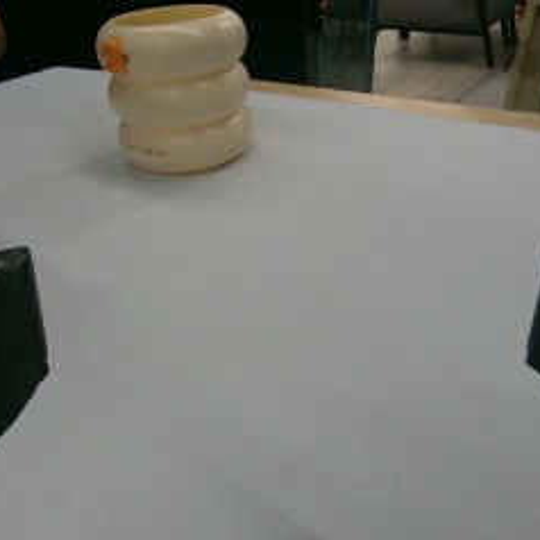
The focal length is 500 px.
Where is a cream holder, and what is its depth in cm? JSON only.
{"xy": [169, 48], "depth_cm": 30.6}
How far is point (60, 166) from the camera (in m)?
0.39
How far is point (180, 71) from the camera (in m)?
0.32
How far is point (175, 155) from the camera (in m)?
0.35
